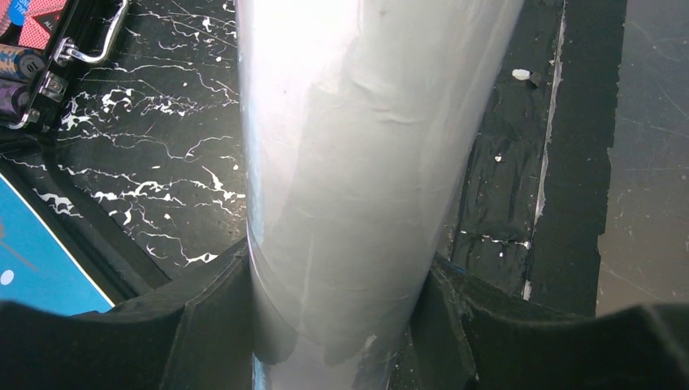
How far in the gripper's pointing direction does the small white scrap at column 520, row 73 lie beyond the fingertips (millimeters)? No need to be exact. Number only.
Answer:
237
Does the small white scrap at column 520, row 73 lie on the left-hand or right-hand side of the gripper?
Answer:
right
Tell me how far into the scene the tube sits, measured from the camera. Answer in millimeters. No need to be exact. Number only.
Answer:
64
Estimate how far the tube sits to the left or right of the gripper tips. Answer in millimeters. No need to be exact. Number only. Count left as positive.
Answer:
-7
